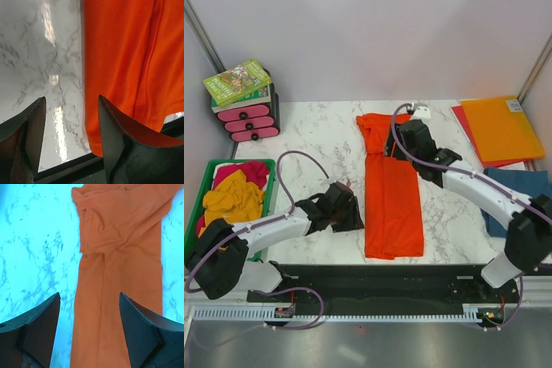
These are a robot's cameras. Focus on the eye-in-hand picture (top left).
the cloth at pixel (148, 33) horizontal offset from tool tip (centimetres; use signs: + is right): 7.2
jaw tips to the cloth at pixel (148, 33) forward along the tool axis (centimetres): 6.3
